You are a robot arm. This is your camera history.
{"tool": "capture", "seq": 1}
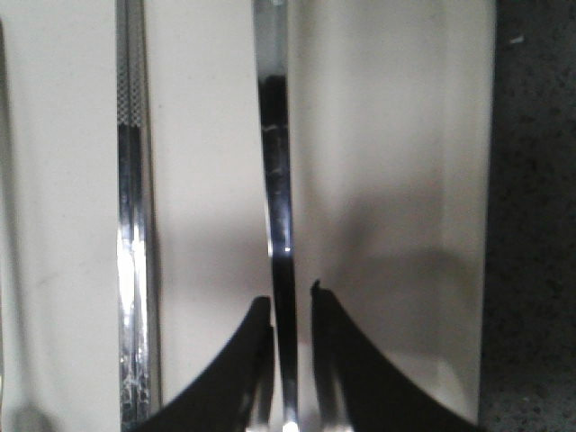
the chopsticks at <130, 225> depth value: 14.1 centimeters
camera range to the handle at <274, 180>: 9.5 centimeters
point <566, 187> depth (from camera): 11.7 centimeters
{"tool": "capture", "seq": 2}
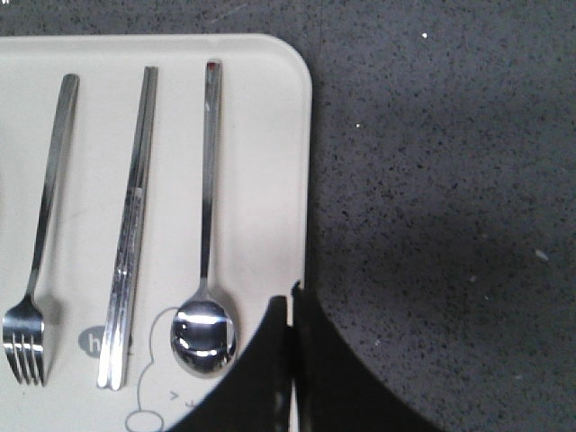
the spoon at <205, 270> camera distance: 25.5 centimeters
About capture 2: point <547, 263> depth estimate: 23.9 centimeters
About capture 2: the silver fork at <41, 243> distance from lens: 26.4 centimeters
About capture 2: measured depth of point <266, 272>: 25.1 centimeters
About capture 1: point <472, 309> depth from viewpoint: 12.4 centimeters
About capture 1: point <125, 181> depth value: 13.7 centimeters
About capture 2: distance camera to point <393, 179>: 25.2 centimeters
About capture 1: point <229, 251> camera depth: 13.7 centimeters
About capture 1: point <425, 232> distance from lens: 12.4 centimeters
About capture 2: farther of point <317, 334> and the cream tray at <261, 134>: the cream tray at <261, 134>
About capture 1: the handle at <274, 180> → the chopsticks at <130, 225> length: 6.6 centimeters
